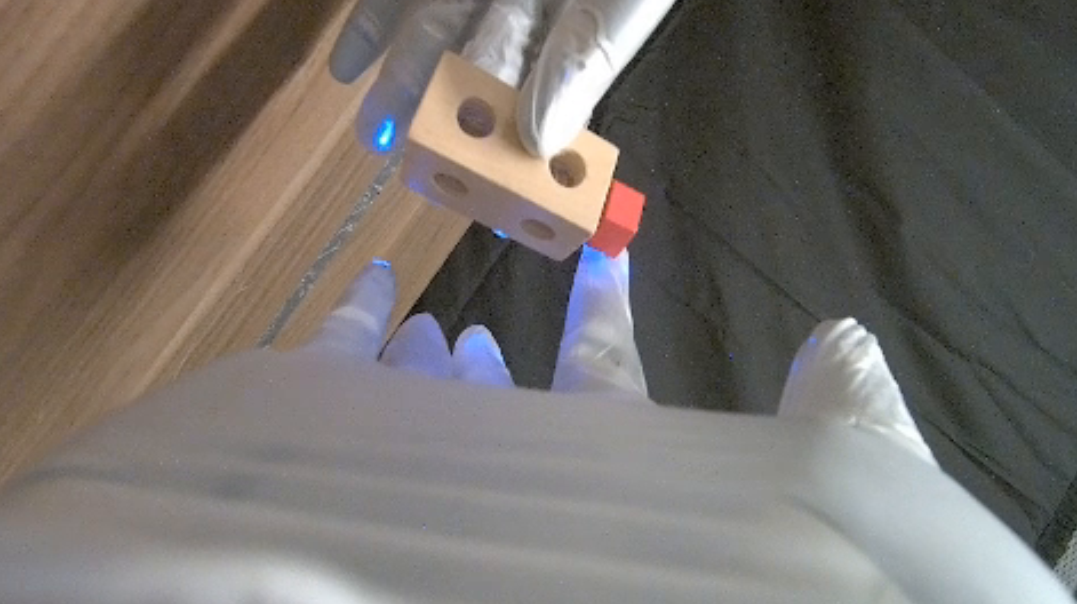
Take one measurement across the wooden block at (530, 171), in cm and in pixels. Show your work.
Physical span ~ 6.1 cm
Opposite edges: (416, 114), (602, 207)
Span in the image = sqrt((602 - 416)**2 + (207 - 114)**2) = 208 px
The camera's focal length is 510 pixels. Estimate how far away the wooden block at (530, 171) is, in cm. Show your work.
Distance = focal length * physical span / span in the image = 510 * 6.1 / 208 = 15.0 cm
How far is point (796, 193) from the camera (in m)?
0.682
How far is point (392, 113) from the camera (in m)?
0.202
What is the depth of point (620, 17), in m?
0.147
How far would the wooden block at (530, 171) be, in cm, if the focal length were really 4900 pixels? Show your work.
Distance = focal length * physical span / span in the image = 4900 * 6.1 / 208 = 143.7 cm
